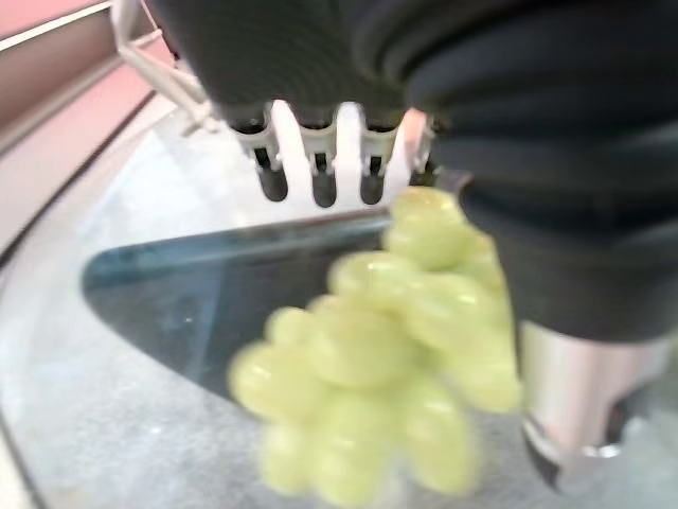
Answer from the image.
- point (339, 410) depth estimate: 10.4 cm
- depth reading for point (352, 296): 11.5 cm
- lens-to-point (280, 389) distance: 10.9 cm
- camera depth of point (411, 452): 10.3 cm
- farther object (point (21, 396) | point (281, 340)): Point (21, 396)
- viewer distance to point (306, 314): 12.2 cm
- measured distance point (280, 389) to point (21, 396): 20.7 cm
